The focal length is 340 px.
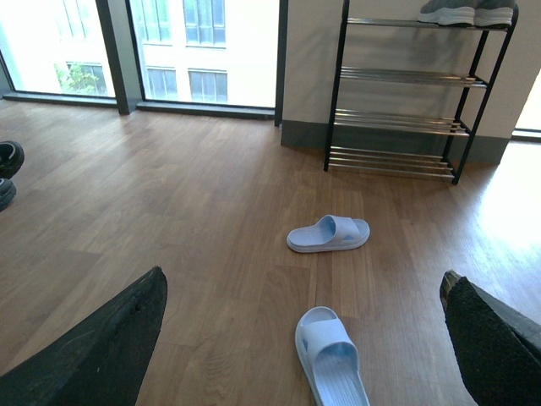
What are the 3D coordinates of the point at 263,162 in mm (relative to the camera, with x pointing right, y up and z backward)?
(-27, 179, -1354)

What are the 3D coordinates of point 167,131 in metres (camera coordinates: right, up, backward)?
(-0.503, 0.374, -1.658)

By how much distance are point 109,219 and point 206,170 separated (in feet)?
1.354

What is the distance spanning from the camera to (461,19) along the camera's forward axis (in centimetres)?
95.5

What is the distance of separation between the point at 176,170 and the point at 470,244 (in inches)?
40.09

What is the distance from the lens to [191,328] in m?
0.692

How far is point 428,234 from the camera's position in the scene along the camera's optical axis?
95.9 centimetres

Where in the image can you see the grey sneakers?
(467,11)

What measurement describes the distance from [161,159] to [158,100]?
2.669 ft

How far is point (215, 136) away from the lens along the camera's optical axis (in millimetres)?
1594

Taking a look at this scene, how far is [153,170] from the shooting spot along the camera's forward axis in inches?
51.22

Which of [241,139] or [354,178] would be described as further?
[241,139]

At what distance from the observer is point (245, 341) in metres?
0.669

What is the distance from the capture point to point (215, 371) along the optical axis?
2.022 feet

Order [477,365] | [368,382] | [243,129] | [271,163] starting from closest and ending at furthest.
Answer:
[477,365], [368,382], [271,163], [243,129]

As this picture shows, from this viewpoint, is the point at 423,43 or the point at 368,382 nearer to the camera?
the point at 368,382

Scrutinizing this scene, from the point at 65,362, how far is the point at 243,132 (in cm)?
162.4

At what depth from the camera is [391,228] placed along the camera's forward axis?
0.982m
